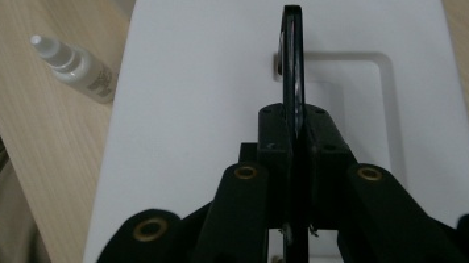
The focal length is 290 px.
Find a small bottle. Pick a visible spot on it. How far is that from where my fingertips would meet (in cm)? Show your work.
Where the fingertips would meet: at (284, 121), depth: about 11.2 cm
Small bottle: at (77, 67), depth: about 20.9 cm
Forward = object depth - fingertip depth = 20.9 - 11.2 = 9.7 cm
Right of the fingertips: about -14.4 cm
Down from the fingertips: about -3.4 cm
Straight-line distance = sqrt(forward^2 + right^2 + down^2) = sqrt(9.7^2 + (-14.4)^2 + (-3.4)^2) = 17.7 cm
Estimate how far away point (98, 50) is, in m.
0.27
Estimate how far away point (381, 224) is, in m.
0.05
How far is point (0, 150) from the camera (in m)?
0.36
